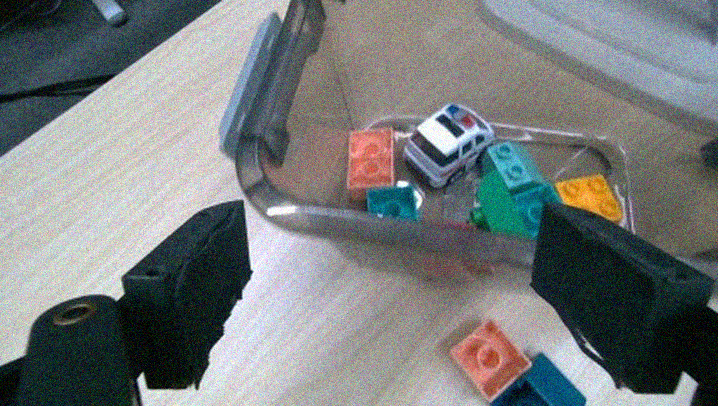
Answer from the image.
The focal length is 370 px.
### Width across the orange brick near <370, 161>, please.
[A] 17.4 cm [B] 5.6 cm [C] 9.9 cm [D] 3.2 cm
[D] 3.2 cm

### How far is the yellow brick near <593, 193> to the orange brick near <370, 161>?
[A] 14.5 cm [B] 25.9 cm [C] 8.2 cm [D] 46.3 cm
[A] 14.5 cm

